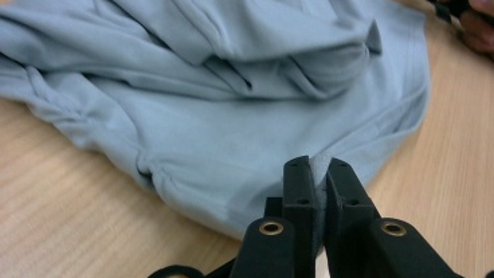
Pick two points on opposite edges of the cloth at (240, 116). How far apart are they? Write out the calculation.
Actual size: about 21.9 cm
Edge pixels: (39, 116), (422, 116)
Apparent size = 422 - 39 = 383 px
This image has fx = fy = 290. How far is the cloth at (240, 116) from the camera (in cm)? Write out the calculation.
Depth = focal length * actual size / apparent size = 290 * 21.9 / 383 = 16.6 cm
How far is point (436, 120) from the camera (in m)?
0.231
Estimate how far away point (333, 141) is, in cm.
17.9
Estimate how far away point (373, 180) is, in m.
0.176
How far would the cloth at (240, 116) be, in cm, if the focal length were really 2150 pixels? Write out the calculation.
Depth = focal length * actual size / apparent size = 2150 * 21.9 / 383 = 122.9 cm
